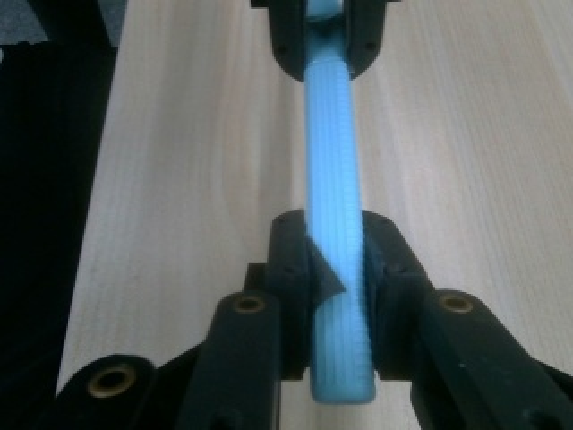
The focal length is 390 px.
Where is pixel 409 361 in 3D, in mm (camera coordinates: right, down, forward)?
(24, 29, 75)

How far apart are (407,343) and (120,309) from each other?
9.7 cm

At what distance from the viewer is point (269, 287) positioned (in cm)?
7.3

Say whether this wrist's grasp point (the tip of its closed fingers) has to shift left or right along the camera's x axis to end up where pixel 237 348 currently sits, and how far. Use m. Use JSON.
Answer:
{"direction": "left", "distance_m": 0.018}

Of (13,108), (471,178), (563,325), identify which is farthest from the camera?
(13,108)

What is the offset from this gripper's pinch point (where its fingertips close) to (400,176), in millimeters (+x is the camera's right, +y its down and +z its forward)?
(32, -21, 34)

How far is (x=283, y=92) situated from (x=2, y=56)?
0.236 meters

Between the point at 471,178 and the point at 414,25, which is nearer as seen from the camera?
the point at 471,178

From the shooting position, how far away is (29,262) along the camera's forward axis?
22.5 cm

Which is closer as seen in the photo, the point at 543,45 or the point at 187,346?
the point at 187,346

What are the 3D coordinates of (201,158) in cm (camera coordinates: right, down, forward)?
(-3.3, -2.2, 15.2)

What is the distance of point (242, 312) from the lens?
66 millimetres

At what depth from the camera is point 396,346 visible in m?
0.075

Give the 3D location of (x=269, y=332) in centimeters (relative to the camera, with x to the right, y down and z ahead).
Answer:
(-0.3, 1.8, 6.1)

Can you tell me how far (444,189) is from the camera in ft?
0.472

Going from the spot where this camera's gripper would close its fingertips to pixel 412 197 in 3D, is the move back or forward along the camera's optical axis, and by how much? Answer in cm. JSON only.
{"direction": "forward", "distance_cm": 3.1}

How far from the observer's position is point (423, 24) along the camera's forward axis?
6.88 inches

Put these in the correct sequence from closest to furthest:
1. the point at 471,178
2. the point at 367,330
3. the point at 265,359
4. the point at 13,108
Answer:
the point at 265,359 → the point at 367,330 → the point at 471,178 → the point at 13,108

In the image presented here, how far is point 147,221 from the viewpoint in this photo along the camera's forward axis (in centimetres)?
14.3

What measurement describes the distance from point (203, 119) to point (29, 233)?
146 millimetres

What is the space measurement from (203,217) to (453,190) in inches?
3.66

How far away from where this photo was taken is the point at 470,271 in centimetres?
13.2

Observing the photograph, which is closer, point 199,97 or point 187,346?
point 187,346

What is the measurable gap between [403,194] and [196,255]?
78 mm

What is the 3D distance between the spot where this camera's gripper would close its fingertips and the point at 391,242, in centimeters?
3.3

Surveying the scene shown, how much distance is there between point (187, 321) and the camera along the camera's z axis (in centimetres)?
12.9

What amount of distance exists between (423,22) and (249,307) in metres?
0.164
